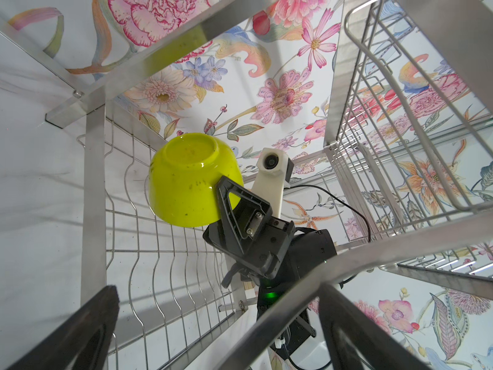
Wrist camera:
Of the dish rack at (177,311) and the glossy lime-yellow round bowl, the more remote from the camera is the dish rack.
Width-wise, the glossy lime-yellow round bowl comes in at 0.097 m.
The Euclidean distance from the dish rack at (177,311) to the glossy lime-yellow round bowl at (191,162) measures 0.261 m.
